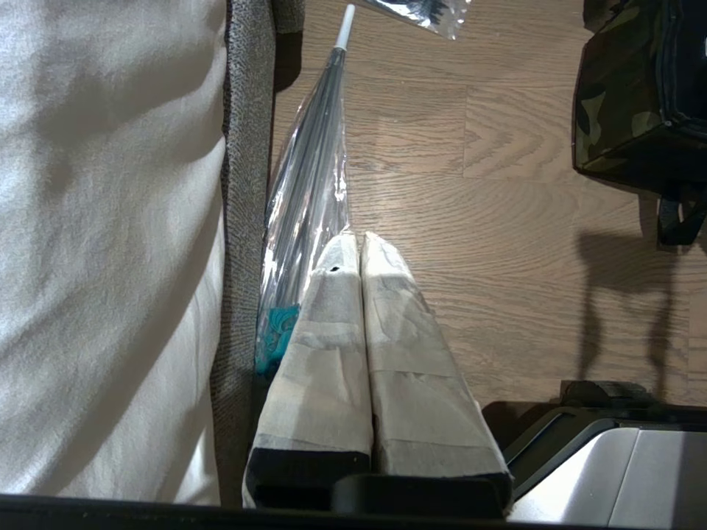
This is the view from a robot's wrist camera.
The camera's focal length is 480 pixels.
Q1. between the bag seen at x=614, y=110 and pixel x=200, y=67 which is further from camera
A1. The bag seen at x=614, y=110

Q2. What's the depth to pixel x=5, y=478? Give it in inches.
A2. 4.6 in

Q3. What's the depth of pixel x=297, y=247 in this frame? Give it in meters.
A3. 0.607 m

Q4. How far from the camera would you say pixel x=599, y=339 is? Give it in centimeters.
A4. 66.8 cm

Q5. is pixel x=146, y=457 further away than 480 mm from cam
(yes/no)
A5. No

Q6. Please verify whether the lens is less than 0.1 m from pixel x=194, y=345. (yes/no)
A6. No

